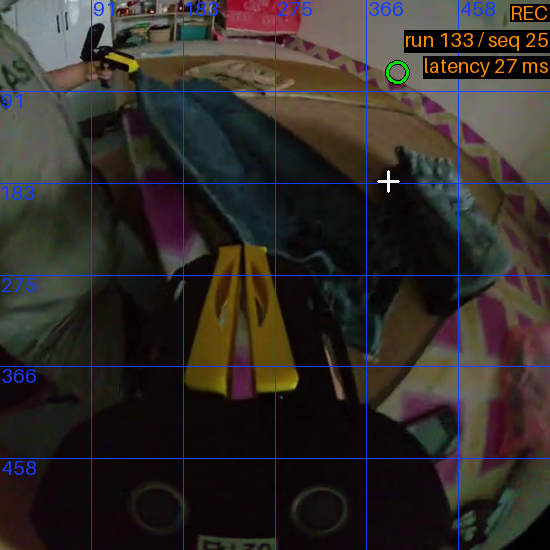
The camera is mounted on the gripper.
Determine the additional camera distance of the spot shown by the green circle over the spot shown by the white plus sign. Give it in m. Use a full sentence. Along the optical axis, the spot shown by the green circle is offset behind the spot shown by the white plus sign by 0.829m.
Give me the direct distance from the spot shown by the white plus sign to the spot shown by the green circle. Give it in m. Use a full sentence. The 3D distance between the spot shown by the white plus sign and the spot shown by the green circle comes to 1.873m.
